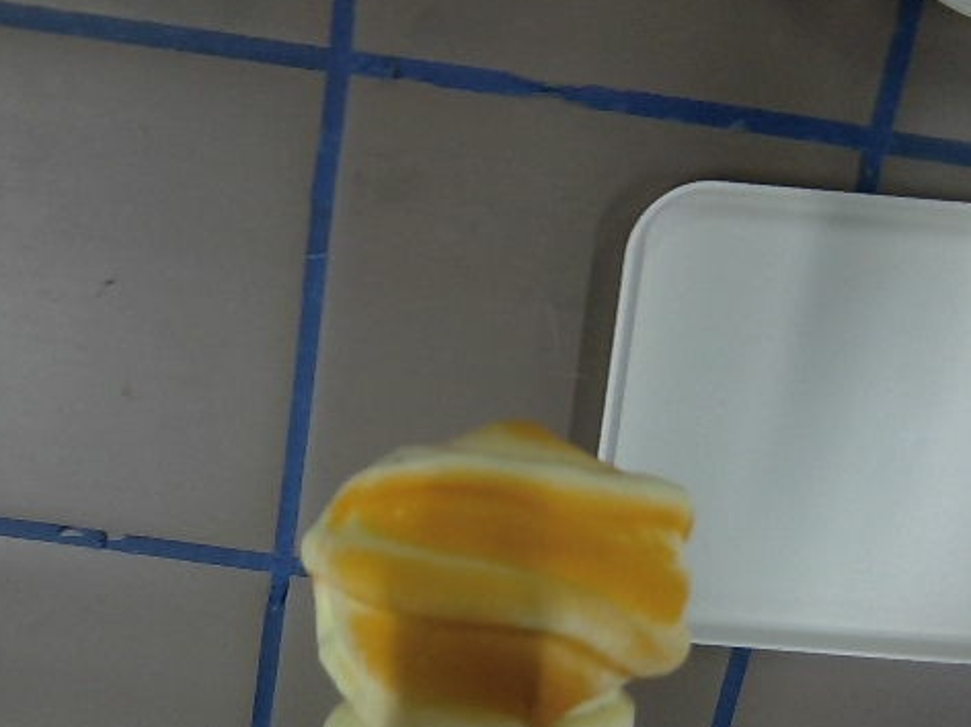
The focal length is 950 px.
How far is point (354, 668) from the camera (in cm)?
14.3
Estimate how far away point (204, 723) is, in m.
0.501
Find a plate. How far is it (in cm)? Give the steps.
Position in the image: (836, 358)
Edges: (821, 650), (854, 193)
Size in pixels = √((854 − 821)² + (650 − 193)²) = 458 px
True size ≈ 22.3 cm
Distance from the camera = focal length × true size / size in pixels = 950 × 22.3 / 458 = 46.3 cm
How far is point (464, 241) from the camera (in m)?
0.431
